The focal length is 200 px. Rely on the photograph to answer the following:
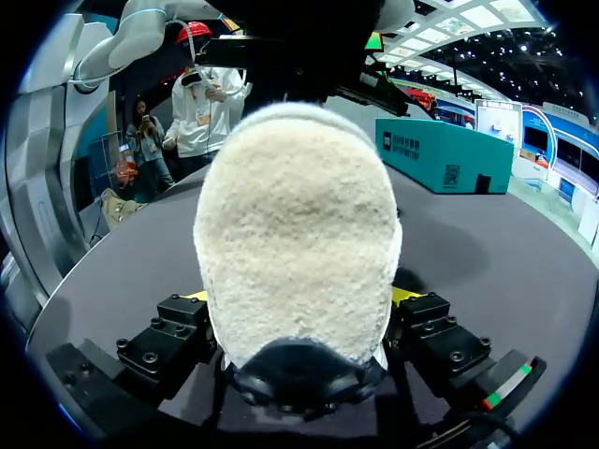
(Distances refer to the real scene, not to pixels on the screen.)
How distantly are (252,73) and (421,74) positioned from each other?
19.211 ft

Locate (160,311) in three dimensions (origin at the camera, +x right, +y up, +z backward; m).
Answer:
(-0.062, -0.042, -0.061)

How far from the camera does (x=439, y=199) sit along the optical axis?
0.299 meters

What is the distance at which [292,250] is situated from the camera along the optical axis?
0.051 meters

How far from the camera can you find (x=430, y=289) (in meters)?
0.132

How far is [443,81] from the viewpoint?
3.506 m

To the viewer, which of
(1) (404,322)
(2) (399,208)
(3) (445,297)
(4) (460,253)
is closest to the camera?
(1) (404,322)

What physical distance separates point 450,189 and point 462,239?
0.595ft

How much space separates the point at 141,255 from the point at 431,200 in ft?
1.477

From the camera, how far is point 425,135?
32.7 centimetres

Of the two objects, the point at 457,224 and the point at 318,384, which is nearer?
the point at 318,384

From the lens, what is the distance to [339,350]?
0.051 metres

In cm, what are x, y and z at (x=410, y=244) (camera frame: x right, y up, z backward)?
(11.6, -3.2, -19.2)

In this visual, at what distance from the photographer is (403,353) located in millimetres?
61

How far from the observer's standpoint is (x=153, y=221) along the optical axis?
27.5cm

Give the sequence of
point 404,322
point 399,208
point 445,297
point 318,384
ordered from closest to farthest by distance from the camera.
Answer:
1. point 318,384
2. point 404,322
3. point 445,297
4. point 399,208

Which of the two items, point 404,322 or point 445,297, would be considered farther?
point 445,297

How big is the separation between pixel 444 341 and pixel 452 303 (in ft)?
0.332

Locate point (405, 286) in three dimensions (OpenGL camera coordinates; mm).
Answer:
(83, -59, -140)

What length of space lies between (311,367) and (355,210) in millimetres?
47

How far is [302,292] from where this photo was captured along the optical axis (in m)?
0.051

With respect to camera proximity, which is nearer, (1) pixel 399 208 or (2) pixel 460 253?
(2) pixel 460 253

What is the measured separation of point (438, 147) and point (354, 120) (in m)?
2.309
